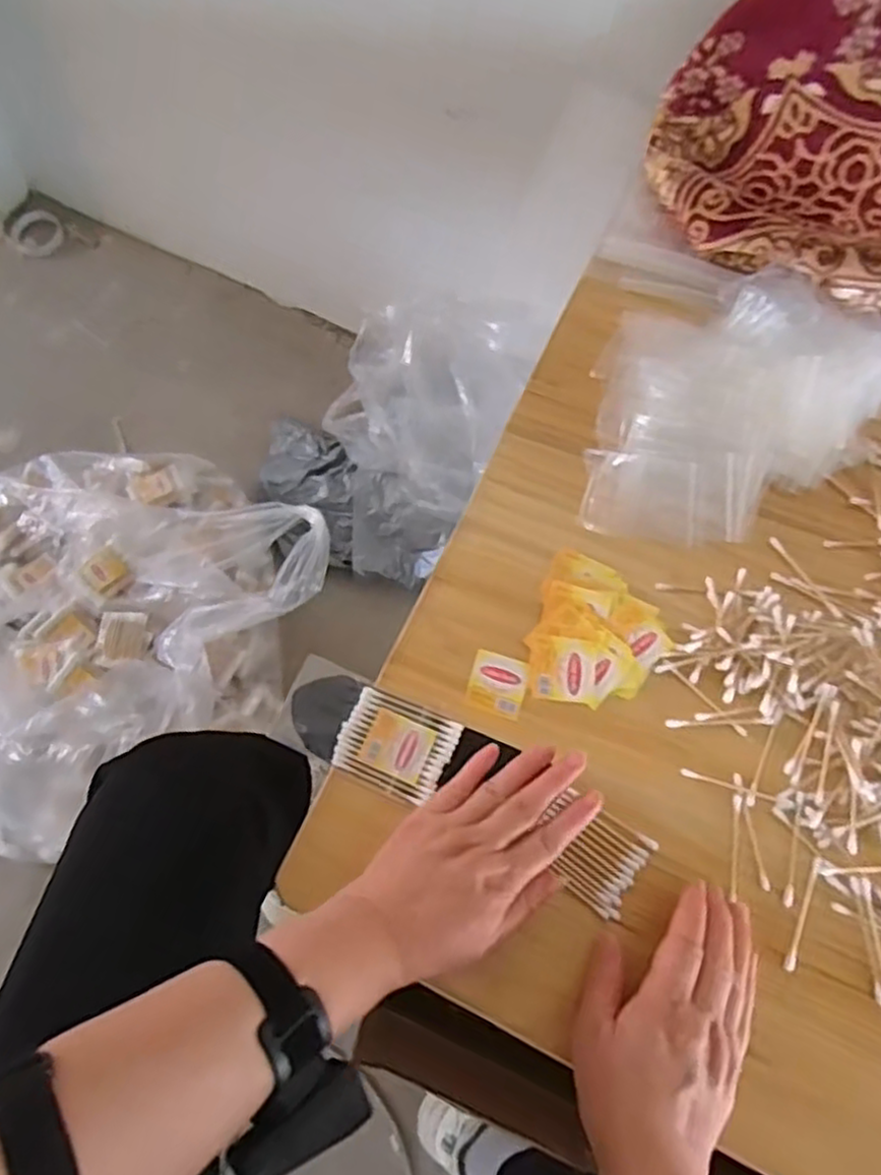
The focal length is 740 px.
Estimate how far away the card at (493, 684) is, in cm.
52.7
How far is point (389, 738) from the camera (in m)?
0.505
